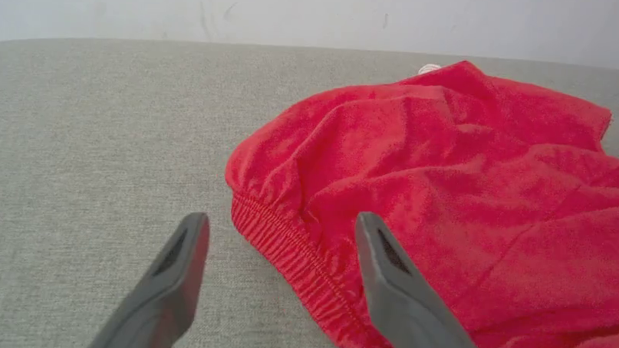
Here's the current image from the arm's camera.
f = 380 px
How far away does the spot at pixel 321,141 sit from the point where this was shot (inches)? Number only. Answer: 8.3
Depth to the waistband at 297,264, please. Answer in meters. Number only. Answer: 0.171
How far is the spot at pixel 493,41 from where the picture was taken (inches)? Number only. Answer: 23.9
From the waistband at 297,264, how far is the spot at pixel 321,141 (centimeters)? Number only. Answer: 7.1
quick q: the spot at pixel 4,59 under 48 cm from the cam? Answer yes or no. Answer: Yes
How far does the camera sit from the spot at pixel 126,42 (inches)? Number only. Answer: 15.5
